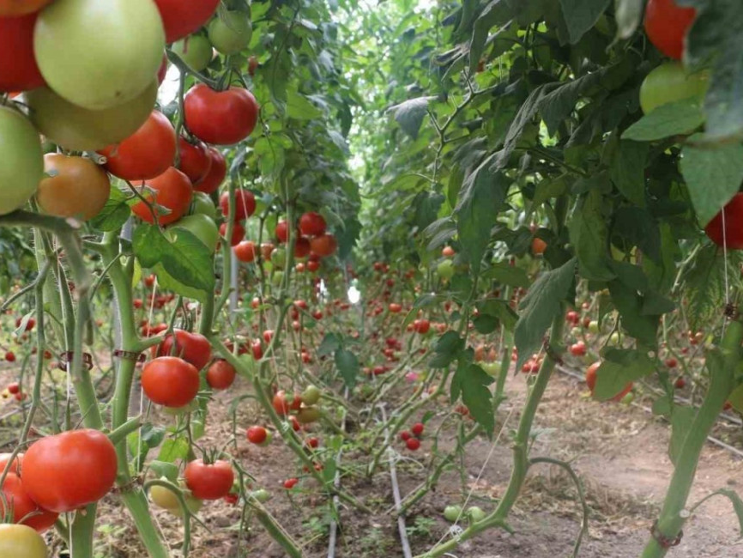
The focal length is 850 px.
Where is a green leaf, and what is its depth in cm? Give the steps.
Position in the image: (480, 209)
Edges: (470, 264), (493, 154)
Size in the image = sqrt((493 - 470)^2 + (264 - 154)^2) = 112 px
Actual size: about 11.6 cm
Depth = focal length * actual size / size in the image = 850 * 11.6 / 112 = 88.0 cm
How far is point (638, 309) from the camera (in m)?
0.903
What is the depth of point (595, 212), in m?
0.865
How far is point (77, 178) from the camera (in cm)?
64.4
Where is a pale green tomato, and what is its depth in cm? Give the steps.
Position in the image: (87, 120)
Edges: (31, 119), (150, 115)
Size in the image = sqrt((150 - 31)^2 + (119 - 115)^2) = 119 px
Actual size: about 7.1 cm
Depth = focal length * actual size / size in the image = 850 * 7.1 / 119 = 50.7 cm
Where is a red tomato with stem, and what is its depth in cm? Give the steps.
Position in the image: (69, 470)
Edges: (24, 484), (116, 455)
Size in the image = sqrt((116 - 24)^2 + (484 - 455)^2) = 96 px
Actual size: about 7.6 cm
Depth = focal length * actual size / size in the image = 850 * 7.6 / 96 = 67.3 cm
